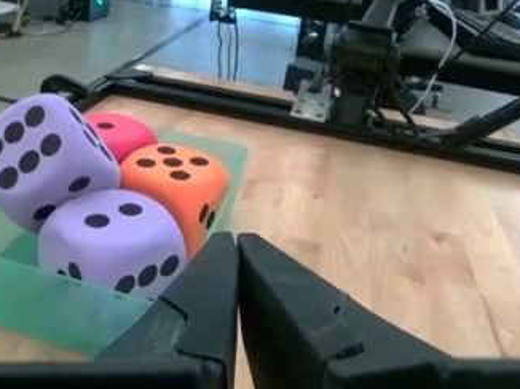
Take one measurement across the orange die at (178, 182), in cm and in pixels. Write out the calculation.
True size ≈ 8.8 cm
Endpoints: (145, 147), (214, 220)
Size in pixels = √((214 - 145)² + (220 - 147)²) = 100 px
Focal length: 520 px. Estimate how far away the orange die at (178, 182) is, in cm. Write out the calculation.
Depth = focal length · true size / size in pixels = 520 · 8.8 / 100 = 45.8 cm
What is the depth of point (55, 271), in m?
0.34
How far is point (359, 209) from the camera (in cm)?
56.8
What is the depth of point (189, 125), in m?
0.72
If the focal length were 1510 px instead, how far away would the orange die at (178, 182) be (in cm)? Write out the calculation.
Depth = focal length · true size / size in pixels = 1510 · 8.8 / 100 = 132.9 cm
